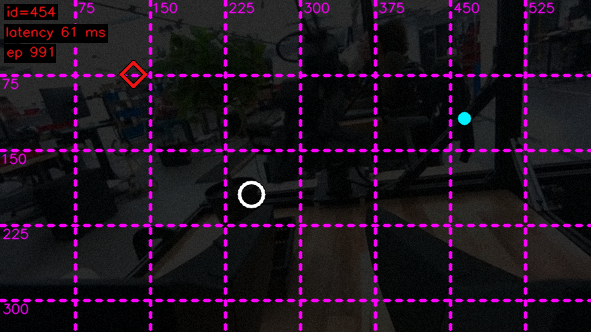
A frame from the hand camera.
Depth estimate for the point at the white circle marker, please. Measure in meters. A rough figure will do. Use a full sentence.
The range from the camera to the point at the white circle marker is 0.7 m.

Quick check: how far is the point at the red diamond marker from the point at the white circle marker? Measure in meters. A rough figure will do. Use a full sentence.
The straight-line distance between the point at the red diamond marker and the point at the white circle marker is 5.4 m.

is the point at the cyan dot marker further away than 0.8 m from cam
No.

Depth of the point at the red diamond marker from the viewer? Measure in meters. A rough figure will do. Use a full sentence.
The point at the red diamond marker is at a depth of 5.0 m.

